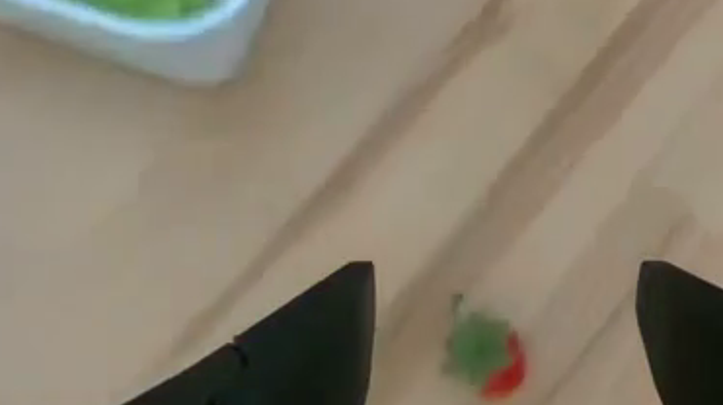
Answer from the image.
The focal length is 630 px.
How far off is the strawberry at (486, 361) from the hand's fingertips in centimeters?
12.8
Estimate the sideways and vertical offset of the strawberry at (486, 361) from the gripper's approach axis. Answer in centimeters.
0.1 right; 8.3 down
